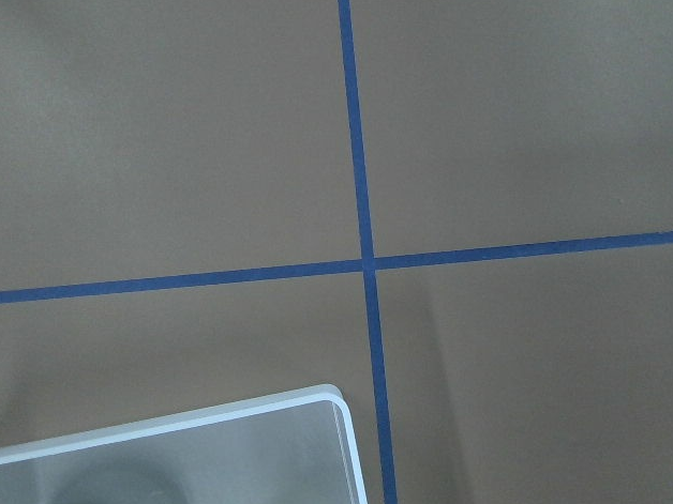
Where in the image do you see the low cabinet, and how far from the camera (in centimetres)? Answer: Low cabinet not visible.
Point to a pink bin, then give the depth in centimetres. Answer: No pink bin visible.
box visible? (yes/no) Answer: Yes.
